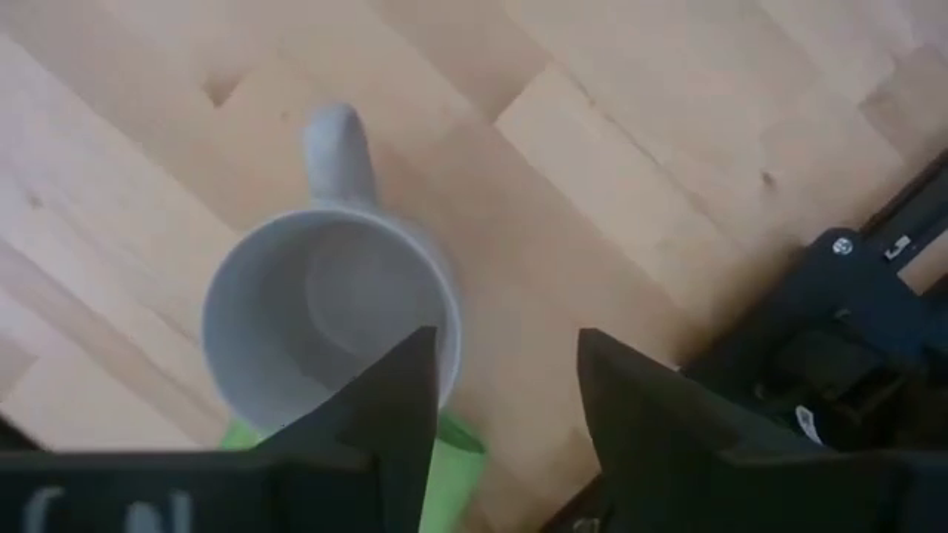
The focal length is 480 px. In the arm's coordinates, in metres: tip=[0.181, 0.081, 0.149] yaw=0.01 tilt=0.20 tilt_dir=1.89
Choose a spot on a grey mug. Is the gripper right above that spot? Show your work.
Grey mug: at (329, 310)
Spot straight below the gripper: (511, 251)
Offset right in the image ≈ -0.093 m
Offset up in the image ≈ -0.027 m
Image right, in the arm's axes = (cos(yaw), sin(yaw)) = (cos(0.01), sin(0.01)) = (1.000, 0.010)
Image up, in the arm's axes = (-sin(yaw), cos(yaw)) = (-0.010, 1.000)
Move = offset right × image right + offset up × image up = -0.093 × (1.000, 0.010) + (-0.027) × (-0.010, 1.000) = (-0.093, -0.028) m
New position = tip + move = (0.181, 0.081) + (-0.093, -0.028) = (0.088, 0.053) m
Distance to move = √((-0.093)² + (-0.028)²) = 0.097 m
Lined up (within 0.02 m)? 0.097 ≥ 0.02, so no
